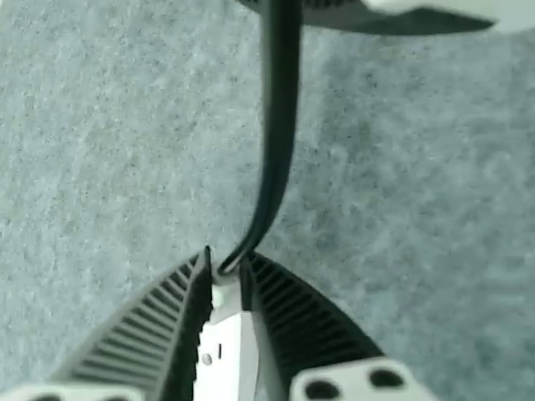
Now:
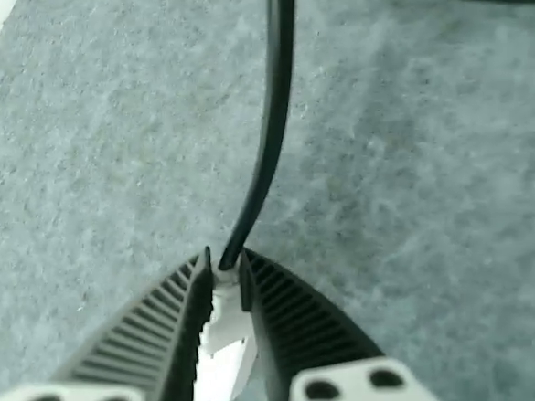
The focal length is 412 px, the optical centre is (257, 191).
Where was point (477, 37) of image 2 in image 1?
[415, 36]
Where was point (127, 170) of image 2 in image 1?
[114, 207]
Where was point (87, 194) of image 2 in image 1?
[81, 235]
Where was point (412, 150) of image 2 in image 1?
[372, 151]
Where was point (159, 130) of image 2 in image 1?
[138, 164]
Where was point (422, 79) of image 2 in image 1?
[370, 83]
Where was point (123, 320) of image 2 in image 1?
on the gripper
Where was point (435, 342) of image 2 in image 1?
[419, 328]
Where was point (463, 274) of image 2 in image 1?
[434, 261]
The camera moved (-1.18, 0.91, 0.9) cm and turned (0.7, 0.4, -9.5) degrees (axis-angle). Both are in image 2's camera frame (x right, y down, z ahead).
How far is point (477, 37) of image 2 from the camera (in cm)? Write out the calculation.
In image 1: (415, 36)
Lens distortion: small
With the camera's turn undone = (415, 36) rotated by (-0.7, -0.4, 9.5) degrees = (434, 70)
Parallax in x = 434 - 477 = -43 px
Pixels from centre = 434 - 257 = 177 px
Depth = (focal length * move right - pixels from centre * move ahead) / parallax = (412 * (-1.18) - 177 * 0.9) / (-43) = (-486.16 - 159.3) / (-43) = -645.46 / (-43) = 15.0 cm
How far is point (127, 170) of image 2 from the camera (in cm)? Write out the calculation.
In image 1: (114, 207)
Lens distortion: small
With the camera's turn undone = (114, 207) rotated by (-0.7, -0.4, 9.5) degrees = (110, 188)
Parallax in y = 188 - 170 = 18 px
Pixels from centre = 188 - 191 = -3 px
Depth = (focal length * move down - pixels from centre * move ahead) / parallax = (412 * 0.91 - (-3) * 0.9) / 18 = (374.92 - (-2.7)) / 18 = 377.62 / 18 = 21.0 cm
